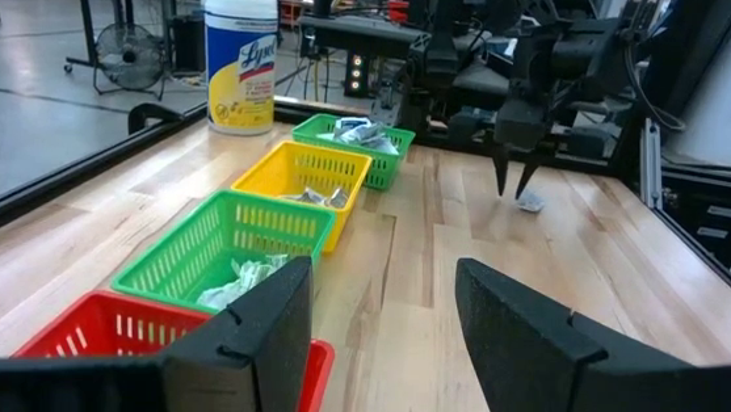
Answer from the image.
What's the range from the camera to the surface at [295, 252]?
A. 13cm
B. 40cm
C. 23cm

B

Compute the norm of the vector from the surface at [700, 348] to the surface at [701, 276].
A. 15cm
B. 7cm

A

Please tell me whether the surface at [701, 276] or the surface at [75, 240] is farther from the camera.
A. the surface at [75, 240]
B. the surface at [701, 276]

B

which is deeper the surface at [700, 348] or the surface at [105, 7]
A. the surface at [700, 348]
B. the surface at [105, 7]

B

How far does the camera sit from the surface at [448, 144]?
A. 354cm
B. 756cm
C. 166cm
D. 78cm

D

